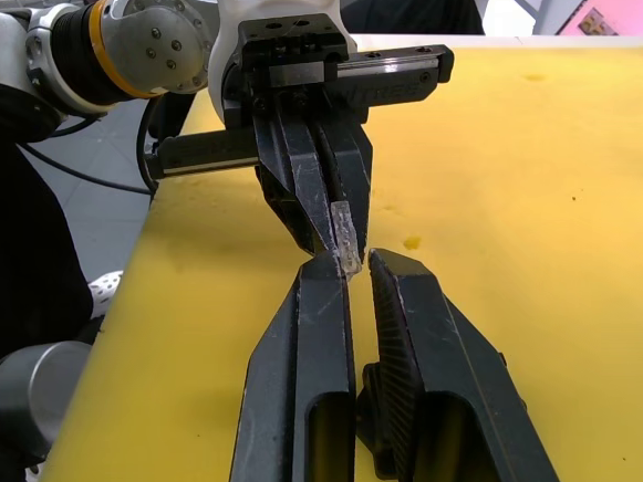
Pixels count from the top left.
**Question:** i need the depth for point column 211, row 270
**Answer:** 0.262 m from the camera.

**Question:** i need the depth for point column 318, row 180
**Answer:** 0.125 m from the camera.

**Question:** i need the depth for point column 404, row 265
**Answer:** 0.085 m from the camera.

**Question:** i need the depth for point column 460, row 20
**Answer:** 0.995 m from the camera.

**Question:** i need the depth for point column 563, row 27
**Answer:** 1.054 m from the camera.

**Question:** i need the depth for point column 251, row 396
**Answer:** 0.062 m from the camera.

